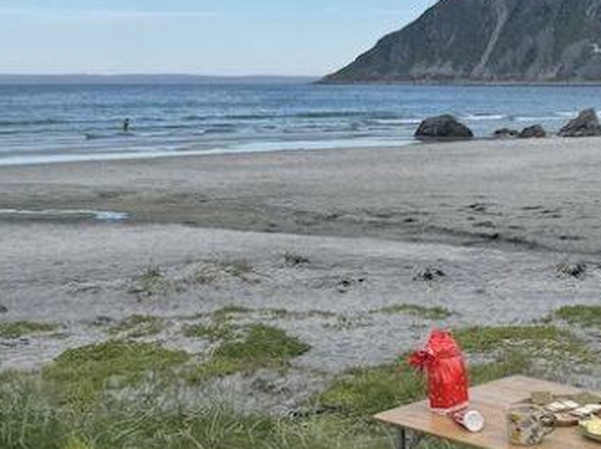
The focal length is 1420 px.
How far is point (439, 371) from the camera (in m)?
5.051
